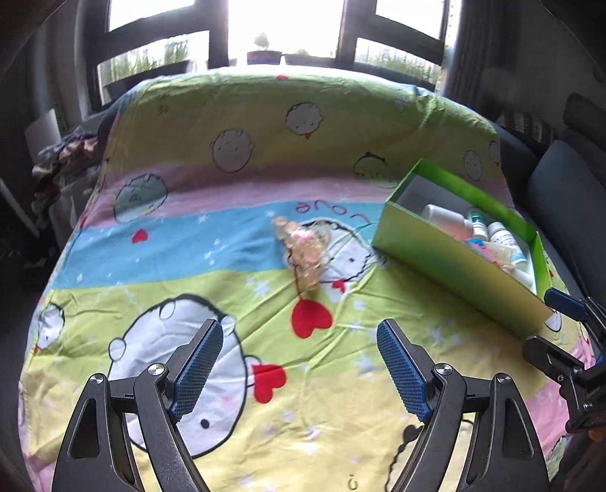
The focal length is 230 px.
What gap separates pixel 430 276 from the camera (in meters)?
0.261

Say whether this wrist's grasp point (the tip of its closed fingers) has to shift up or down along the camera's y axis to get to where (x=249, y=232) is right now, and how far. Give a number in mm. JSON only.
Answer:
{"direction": "up", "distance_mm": 68}

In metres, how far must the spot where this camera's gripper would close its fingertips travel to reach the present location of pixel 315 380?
0.087

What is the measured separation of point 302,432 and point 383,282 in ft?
0.592

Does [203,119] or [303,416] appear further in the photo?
[203,119]

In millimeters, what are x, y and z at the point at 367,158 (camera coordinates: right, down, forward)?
(136, -207, 437)

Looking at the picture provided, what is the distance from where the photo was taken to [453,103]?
447 mm

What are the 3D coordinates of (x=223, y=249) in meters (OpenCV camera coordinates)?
(-0.092, -0.011, 0.265)

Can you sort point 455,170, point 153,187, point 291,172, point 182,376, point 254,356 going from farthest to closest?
point 455,170 → point 291,172 → point 153,187 → point 254,356 → point 182,376

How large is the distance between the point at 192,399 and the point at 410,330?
21.4 cm

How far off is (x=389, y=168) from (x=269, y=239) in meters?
0.333

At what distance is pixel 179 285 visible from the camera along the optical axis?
22.7 cm

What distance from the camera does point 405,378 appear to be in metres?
0.077

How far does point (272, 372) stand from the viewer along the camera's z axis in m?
0.185

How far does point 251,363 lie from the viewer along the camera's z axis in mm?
187

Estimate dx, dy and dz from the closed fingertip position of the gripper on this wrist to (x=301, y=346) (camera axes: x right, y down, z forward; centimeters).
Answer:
(0.1, 4.5, 7.2)

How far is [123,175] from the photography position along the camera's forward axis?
0.308m

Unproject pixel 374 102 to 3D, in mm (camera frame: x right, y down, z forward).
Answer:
(154, -328, 394)

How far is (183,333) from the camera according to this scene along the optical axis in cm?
19.0

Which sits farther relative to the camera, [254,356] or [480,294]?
[480,294]

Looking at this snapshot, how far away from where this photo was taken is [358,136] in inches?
16.34

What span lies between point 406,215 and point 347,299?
112 mm

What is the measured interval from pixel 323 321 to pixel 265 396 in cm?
9.0

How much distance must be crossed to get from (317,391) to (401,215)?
199 mm

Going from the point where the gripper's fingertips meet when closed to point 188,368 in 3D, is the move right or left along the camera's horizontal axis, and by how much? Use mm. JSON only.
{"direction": "left", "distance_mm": 42}

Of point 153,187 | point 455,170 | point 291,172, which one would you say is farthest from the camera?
point 455,170

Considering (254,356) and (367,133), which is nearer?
(254,356)
